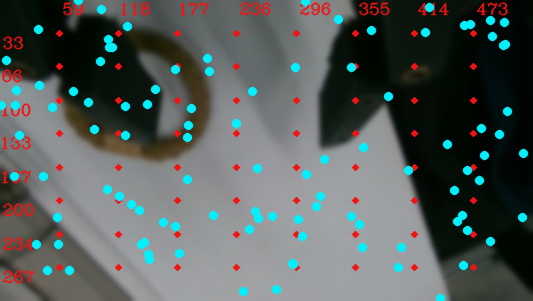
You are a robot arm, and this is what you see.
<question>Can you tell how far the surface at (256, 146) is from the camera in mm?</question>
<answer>About 132 millimeters.</answer>
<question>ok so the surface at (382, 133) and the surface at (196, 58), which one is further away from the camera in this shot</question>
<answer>The surface at (382, 133) is the farther one.</answer>
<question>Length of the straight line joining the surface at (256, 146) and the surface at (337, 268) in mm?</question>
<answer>94 millimeters</answer>
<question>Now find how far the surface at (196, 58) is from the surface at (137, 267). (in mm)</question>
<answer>It's about 112 millimeters.</answer>
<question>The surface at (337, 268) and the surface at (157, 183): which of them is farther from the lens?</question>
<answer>The surface at (337, 268) is more distant.</answer>
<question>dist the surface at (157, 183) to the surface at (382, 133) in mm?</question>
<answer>They're about 114 millimeters apart.</answer>
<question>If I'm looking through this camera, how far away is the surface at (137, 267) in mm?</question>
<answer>144 millimeters or so.</answer>
